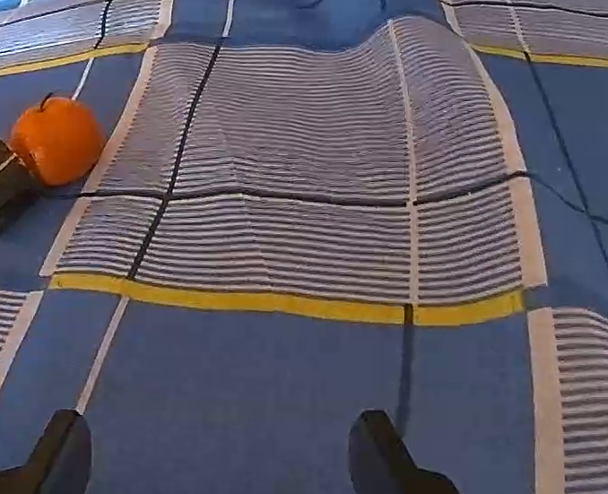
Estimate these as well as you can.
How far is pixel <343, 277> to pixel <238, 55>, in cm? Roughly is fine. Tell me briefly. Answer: As the crow flies, pixel <343, 277> to pixel <238, 55> is 15 cm.
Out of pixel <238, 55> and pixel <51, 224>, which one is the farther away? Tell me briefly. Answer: Between pixel <238, 55> and pixel <51, 224>, the one lying at greater depth is pixel <238, 55>.
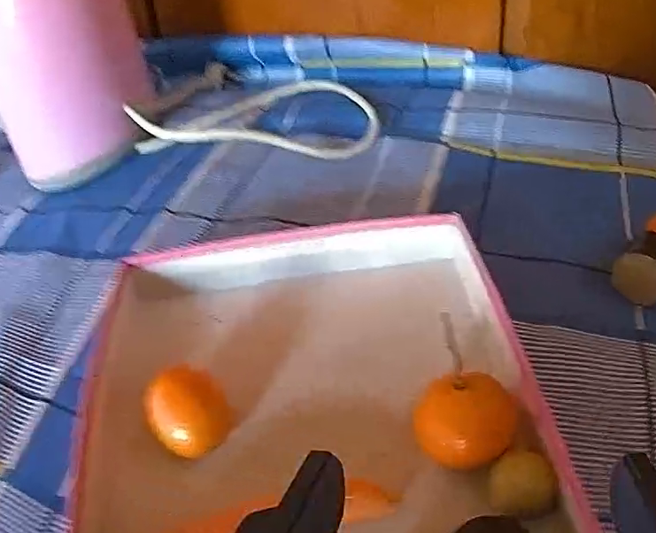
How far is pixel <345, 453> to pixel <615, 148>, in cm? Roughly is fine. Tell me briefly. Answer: As the crow flies, pixel <345, 453> to pixel <615, 148> is 31 cm.
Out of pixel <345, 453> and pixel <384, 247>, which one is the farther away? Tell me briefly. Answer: Between pixel <345, 453> and pixel <384, 247>, the one lying at greater depth is pixel <384, 247>.
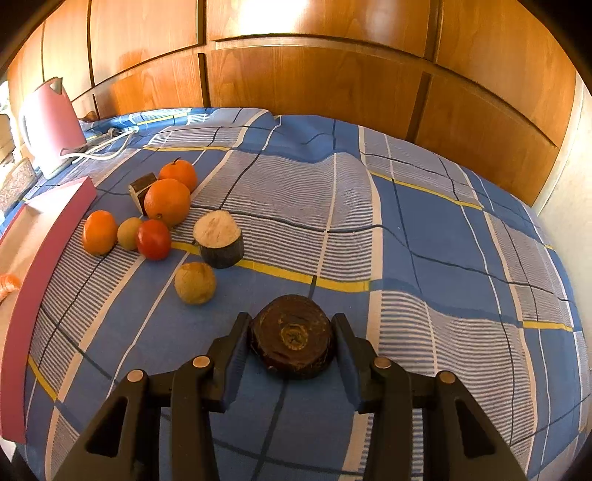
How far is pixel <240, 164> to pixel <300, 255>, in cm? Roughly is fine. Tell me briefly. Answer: As the crow flies, pixel <240, 164> to pixel <300, 255> is 14 cm.
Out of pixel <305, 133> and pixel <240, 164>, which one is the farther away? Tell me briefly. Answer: Between pixel <305, 133> and pixel <240, 164>, the one lying at greater depth is pixel <305, 133>.
